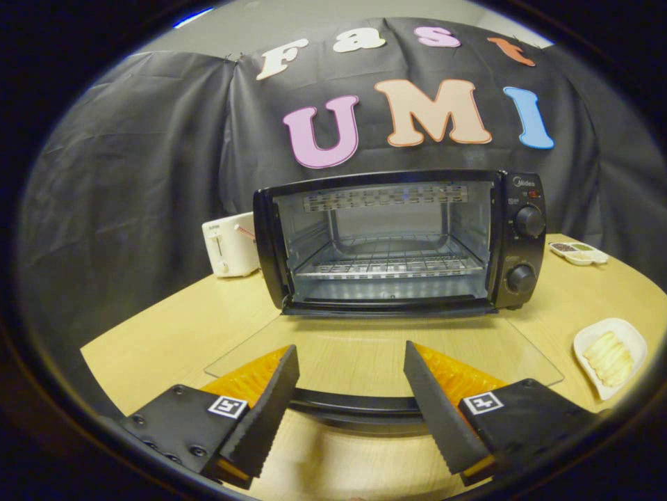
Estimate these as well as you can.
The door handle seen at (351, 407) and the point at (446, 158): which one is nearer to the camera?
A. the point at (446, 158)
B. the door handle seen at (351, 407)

B

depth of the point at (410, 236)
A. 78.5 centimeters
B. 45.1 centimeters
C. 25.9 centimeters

B

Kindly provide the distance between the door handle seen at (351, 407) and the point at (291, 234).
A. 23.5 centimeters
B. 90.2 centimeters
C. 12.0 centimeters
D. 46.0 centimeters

A

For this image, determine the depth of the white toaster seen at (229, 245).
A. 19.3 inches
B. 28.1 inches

A

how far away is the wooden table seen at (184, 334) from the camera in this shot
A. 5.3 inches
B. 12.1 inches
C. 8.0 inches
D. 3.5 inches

B

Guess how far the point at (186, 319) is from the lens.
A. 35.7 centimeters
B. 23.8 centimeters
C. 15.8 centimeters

A

